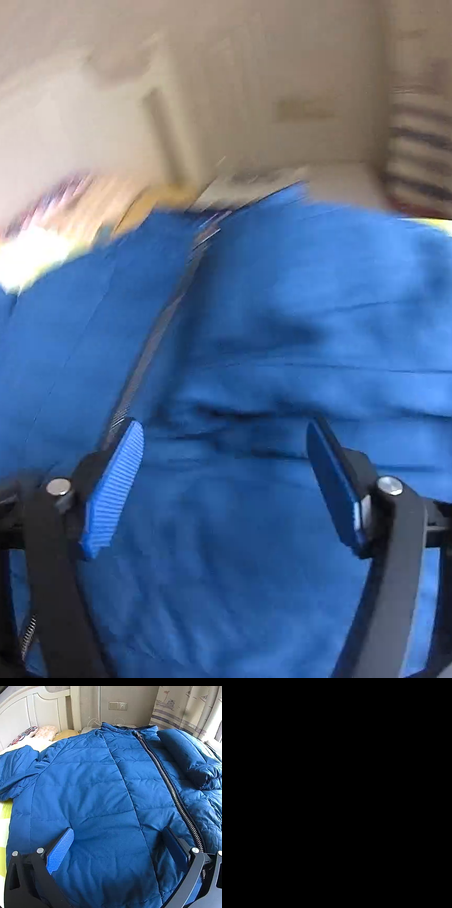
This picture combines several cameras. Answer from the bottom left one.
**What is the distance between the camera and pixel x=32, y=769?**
14.5 centimetres

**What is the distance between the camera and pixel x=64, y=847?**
8.2 centimetres

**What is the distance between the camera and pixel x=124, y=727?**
30.6 centimetres

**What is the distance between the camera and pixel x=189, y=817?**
10.5 centimetres

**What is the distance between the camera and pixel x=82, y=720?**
74.6 centimetres

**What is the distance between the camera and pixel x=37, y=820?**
10.2 centimetres

